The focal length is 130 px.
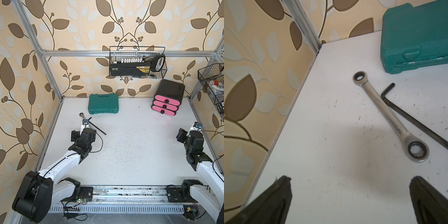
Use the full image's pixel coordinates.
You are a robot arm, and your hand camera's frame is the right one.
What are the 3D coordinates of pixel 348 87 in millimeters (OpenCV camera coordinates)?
(35, -58, 316)

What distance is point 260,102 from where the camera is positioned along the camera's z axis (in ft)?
1.16

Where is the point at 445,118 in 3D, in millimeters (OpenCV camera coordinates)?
(183, 11, 186)

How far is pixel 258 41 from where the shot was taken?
340 mm

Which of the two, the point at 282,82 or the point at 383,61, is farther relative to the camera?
the point at 282,82

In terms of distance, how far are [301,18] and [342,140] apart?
0.42 metres

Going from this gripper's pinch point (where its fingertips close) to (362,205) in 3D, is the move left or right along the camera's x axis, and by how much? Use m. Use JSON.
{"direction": "right", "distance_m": 0.028}

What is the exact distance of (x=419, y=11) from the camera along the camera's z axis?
0.874ft

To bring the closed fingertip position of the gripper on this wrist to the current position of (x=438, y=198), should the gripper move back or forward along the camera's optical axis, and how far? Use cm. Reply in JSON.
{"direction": "back", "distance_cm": 3.1}

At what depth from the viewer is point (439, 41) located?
0.20m

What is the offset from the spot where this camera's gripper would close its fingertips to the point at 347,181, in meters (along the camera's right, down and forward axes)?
(0.007, 0.059, 0.115)

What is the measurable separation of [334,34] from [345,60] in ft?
0.54

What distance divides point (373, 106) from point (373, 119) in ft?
0.09

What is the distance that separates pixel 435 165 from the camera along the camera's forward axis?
16.4 centimetres

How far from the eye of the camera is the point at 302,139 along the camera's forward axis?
0.30m

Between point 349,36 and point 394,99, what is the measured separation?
1.096ft

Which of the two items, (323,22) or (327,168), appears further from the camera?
(323,22)

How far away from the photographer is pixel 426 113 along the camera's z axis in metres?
0.20

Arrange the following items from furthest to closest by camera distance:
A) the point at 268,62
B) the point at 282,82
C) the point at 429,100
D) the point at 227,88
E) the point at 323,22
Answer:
1. the point at 323,22
2. the point at 282,82
3. the point at 268,62
4. the point at 227,88
5. the point at 429,100

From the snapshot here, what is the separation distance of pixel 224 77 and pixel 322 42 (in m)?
0.35

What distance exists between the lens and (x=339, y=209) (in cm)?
19.6

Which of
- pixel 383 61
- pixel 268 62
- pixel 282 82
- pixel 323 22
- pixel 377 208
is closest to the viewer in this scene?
pixel 377 208

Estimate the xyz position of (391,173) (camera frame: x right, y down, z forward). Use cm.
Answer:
(8.7, 9.0, 18.5)

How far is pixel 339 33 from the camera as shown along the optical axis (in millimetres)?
469

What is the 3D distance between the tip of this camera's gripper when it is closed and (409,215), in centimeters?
12.9

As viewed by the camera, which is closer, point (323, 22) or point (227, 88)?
point (227, 88)

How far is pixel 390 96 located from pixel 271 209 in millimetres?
245
